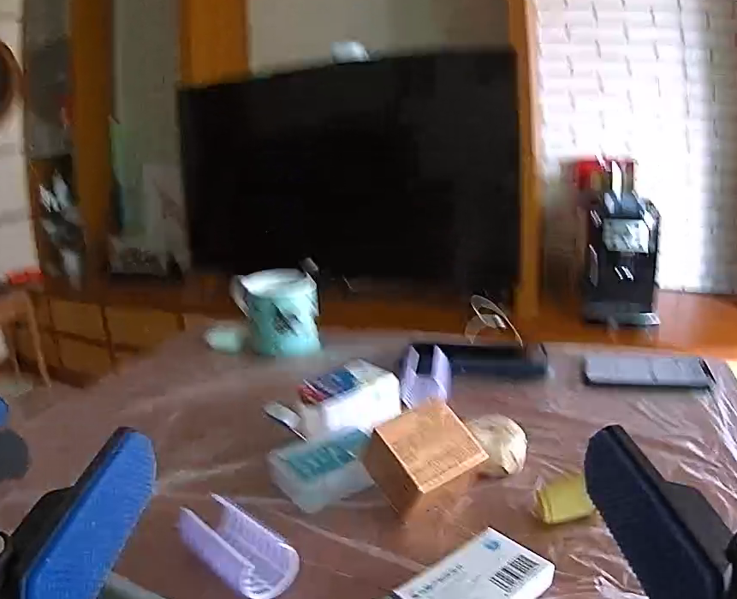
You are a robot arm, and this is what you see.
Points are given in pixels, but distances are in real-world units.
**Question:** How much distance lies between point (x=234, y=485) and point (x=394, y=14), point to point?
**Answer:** 1.89m or so.

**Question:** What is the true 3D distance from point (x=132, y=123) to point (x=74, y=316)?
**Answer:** Straight line: 1.02m.

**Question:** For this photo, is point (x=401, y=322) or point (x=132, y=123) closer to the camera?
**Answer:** That's point (x=401, y=322).

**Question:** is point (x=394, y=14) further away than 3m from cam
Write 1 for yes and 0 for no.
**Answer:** 0

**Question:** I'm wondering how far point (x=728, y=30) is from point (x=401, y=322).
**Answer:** They're about 1.54m apart.

